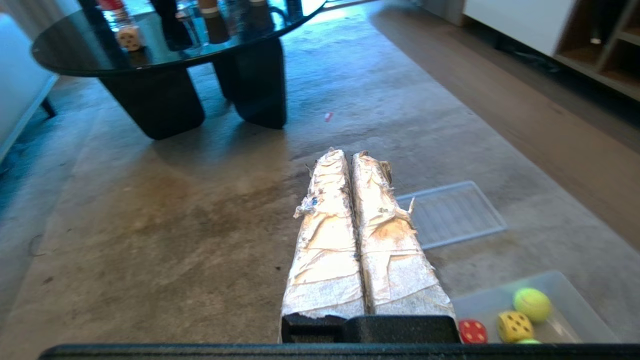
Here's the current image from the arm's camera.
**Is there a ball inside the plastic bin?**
Yes, there is a yellow-green ball in the bin.

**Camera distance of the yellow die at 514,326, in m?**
0.630m

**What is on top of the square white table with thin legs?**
The table is dark and rounded, with thick legs.

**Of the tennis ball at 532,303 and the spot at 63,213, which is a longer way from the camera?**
the spot at 63,213

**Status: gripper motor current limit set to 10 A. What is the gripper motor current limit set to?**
10 A

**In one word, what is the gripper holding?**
Nothing

